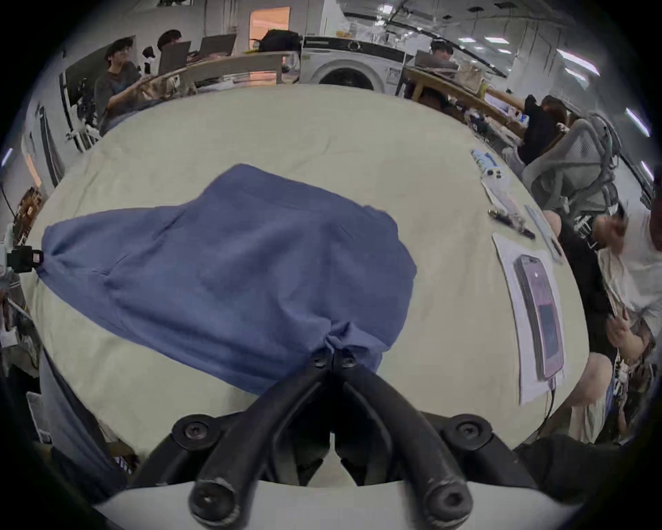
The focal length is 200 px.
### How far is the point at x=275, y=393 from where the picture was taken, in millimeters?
66 millimeters.

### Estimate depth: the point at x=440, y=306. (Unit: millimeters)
Close to 147 millimeters.

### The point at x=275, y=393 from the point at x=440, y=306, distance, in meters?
Straight line: 0.142 meters.

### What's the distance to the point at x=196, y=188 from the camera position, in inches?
It's 7.4 inches away.

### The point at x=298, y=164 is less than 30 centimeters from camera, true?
Yes.

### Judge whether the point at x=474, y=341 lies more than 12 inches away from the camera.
No.

